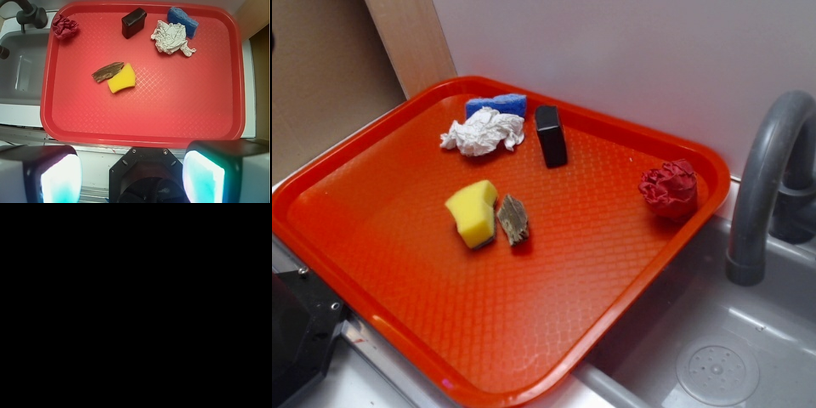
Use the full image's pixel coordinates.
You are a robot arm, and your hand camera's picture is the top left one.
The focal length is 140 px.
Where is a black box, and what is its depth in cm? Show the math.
Pixel: (133, 22)
Endpoints: (122, 30), (146, 13)
Apparent size = sqrt((146 - 122)**2 + (30 - 13)**2) = 29 px
True size ~ 5.7 cm
Depth = focal length * true size / apparent size = 140 * 5.7 / 29 = 27.5 cm
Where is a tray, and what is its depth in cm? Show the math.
Pixel: (176, 110)
Endpoints: (45, 69), (243, 78)
Apparent size = sqrt((243 - 45)**2 + (78 - 69)**2) = 198 px
True size ~ 41.3 cm
Depth = focal length * true size / apparent size = 140 * 41.3 / 198 = 29.2 cm
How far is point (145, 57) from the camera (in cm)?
29.5
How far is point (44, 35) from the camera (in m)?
0.31
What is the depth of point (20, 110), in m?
0.29
